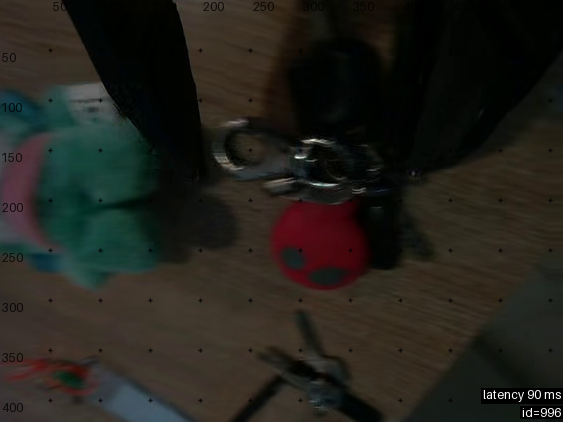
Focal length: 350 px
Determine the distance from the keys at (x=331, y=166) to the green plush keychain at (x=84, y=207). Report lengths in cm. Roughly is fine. approximately 9 centimeters
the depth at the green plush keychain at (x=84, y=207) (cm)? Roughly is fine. approximately 13 centimeters
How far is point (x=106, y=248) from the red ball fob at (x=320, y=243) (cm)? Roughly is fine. approximately 8 centimeters
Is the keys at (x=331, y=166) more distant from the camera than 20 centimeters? no
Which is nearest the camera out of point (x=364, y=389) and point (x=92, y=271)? point (x=92, y=271)
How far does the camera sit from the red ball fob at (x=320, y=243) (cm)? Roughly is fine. approximately 12 centimeters
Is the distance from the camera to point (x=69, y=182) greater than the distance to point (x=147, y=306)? no
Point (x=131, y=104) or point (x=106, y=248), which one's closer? point (x=131, y=104)
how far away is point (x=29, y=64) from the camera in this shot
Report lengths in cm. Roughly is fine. approximately 14 centimeters
